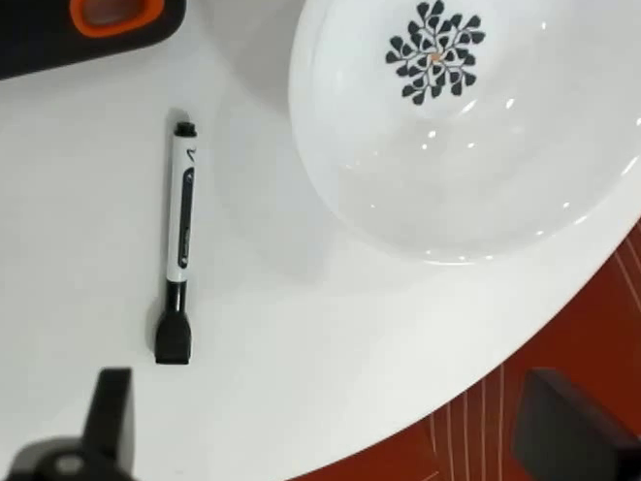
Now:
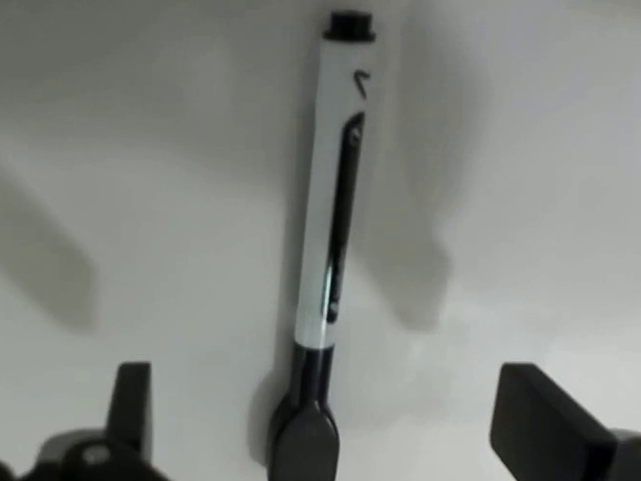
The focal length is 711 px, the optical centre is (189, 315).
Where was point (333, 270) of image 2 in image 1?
[183, 241]
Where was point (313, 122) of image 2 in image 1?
[171, 170]
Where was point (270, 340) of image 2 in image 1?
[153, 279]
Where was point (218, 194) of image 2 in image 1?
[126, 202]
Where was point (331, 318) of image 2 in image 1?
[184, 265]
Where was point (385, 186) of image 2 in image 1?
[207, 201]
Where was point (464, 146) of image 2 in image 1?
[243, 184]
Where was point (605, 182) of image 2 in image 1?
[312, 204]
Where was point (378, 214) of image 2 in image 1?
[204, 215]
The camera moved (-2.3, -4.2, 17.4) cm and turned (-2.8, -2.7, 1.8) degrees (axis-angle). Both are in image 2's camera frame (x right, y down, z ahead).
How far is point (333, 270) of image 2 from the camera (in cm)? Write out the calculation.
In image 1: (183, 241)
Lens distortion: small
Without the rotation = (183, 241) rotated by (2.8, 2.7, -1.8) degrees = (214, 205)
Shift in x = 214 − 333 = -119 px
Pixels from centre = 214 − 189 = 25 px
Depth = (focal length × move right − pixels from centre × move ahead) / shift = (711 × (-2.3) − 25 × 17.4) / (-119) = (-1635.3 − 435) / (-119) = -2070.3 / (-119) = 17.4 cm
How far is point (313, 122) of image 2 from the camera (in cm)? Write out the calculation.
In image 1: (171, 170)
Lens distortion: small
Without the rotation = (171, 170) rotated by (2.8, 2.7, -1.8) degrees = (199, 134)
Shift in x = 199 − 313 = -114 px
Pixels from centre = 199 − 189 = 10 px
Depth = (focal length × move right − pixels from centre × move ahead) / shift = (711 × (-2.3) − 10 × 17.4) / (-114) = (-1635.3 − 174) / (-114) = -1809.3 / (-114) = 15.9 cm
